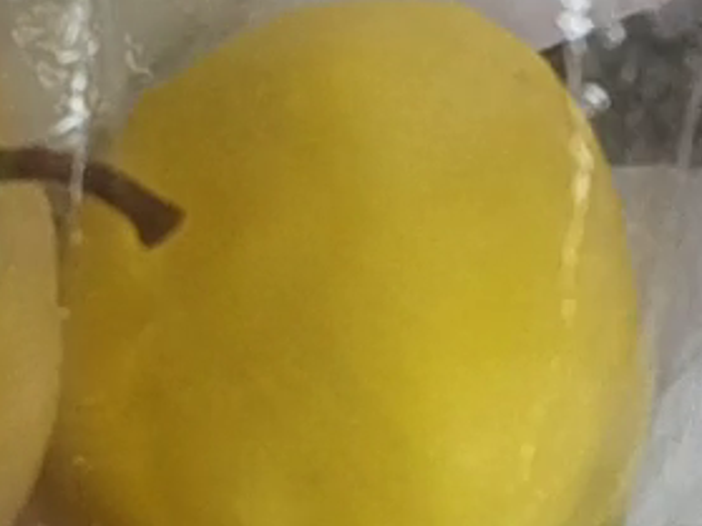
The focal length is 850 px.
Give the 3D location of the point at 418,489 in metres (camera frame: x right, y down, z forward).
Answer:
(0.006, 0.020, 0.073)

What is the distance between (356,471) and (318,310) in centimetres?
1.5

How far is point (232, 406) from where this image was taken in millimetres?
76

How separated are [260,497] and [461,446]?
0.061ft

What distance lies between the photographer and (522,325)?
7.7cm

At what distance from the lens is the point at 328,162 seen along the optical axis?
7.7cm

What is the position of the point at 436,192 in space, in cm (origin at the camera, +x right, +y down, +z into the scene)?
(0.8, -0.6, 7.7)

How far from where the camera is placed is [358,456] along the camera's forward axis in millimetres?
73

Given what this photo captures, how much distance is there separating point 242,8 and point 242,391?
0.231 ft

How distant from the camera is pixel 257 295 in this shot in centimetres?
7.6

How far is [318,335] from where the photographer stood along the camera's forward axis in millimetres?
75

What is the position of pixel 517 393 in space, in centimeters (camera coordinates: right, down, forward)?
(1.5, 1.2, 7.5)

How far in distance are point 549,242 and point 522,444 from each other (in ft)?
0.063

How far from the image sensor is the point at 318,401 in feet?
0.243

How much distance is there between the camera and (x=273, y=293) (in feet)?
0.249

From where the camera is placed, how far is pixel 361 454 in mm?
73
